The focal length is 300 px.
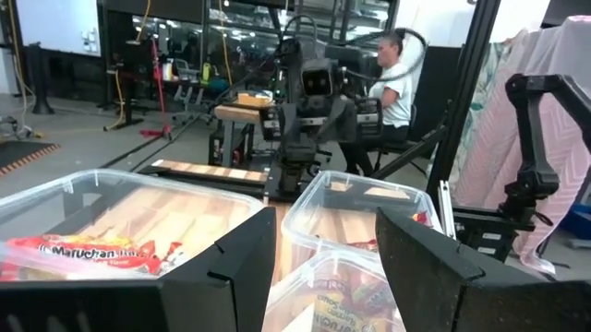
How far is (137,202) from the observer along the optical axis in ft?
1.38

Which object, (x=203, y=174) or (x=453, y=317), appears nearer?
(x=453, y=317)

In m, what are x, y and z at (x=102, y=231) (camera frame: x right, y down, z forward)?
(-0.285, 0.092, 0.429)

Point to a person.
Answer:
(398, 103)

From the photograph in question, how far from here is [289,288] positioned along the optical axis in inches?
9.49

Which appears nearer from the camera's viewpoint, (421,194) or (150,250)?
(150,250)

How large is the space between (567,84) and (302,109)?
711 millimetres

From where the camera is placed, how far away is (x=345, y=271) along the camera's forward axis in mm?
307

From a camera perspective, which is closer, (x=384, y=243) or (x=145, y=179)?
(x=384, y=243)

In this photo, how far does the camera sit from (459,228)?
0.81 m

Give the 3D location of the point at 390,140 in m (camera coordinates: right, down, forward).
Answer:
(0.815, -0.249, 2.652)

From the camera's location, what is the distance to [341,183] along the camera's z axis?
0.55 metres

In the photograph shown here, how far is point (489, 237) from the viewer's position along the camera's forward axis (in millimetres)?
816

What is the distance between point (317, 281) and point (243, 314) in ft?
0.76

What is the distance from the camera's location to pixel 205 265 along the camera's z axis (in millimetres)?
64

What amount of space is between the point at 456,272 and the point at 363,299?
27.1 cm

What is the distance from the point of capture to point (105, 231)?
16.95 inches

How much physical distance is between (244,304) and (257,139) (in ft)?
10.62
